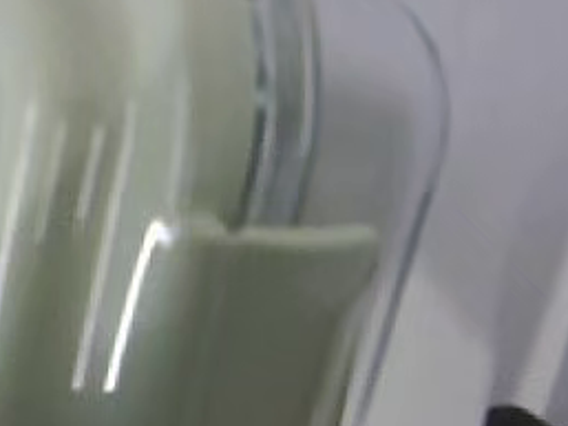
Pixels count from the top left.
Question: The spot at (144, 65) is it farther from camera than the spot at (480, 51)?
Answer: No.

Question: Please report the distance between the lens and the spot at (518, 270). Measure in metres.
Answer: 0.127 meters.

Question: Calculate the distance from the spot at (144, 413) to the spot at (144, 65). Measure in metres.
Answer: 0.031 meters.

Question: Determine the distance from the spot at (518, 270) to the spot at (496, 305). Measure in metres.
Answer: 0.005 meters.

